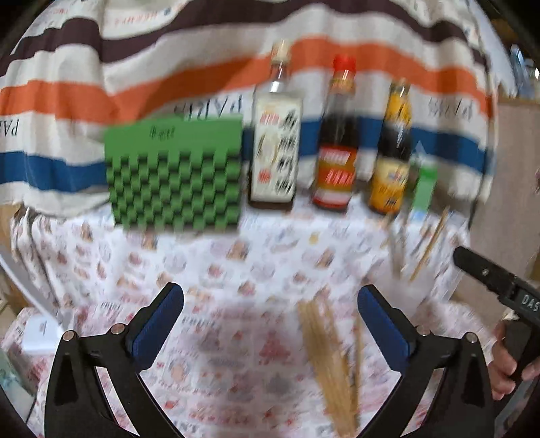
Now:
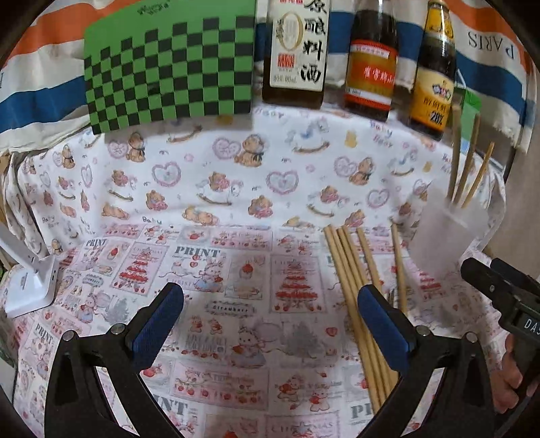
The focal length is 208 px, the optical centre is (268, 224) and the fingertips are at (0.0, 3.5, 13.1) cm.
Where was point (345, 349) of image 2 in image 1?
[310, 389]
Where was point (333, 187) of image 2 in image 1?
[302, 272]
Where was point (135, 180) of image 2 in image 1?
[148, 263]
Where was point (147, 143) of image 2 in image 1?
[159, 238]
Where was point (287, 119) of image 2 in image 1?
[265, 229]
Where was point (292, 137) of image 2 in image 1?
[269, 241]
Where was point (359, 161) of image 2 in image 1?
[322, 252]
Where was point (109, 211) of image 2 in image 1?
[123, 283]
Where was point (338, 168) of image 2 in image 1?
[305, 258]
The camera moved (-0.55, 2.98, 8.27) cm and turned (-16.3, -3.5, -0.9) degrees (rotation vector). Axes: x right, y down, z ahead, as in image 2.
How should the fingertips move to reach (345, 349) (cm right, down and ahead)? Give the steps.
In image 1: (310, 389)
Lens distortion: too large to triangulate
Estimated depth ~ 14.4 cm
Right of the camera ~ 6.5 cm
Down from the camera ~ 10.6 cm
From the fingertips = (right, down, depth) - fingertips = (6.5, 10.6, 14.4) - (0.0, 3.5, 13.1) = (6.5, 7.1, 1.3) cm
Would the fingertips close on that exact spot? no
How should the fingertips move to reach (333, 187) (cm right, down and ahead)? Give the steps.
In image 1: (302, 272)
Lens distortion: too large to triangulate
Estimated depth ~ 23.8 cm
Right of the camera ~ 7.7 cm
Down from the camera ~ -4.5 cm
From the fingertips = (right, down, depth) - fingertips = (7.7, -4.5, 23.8) - (0.0, 3.5, 13.1) = (7.7, -8.0, 10.7) cm
Would the fingertips close on that exact spot? no
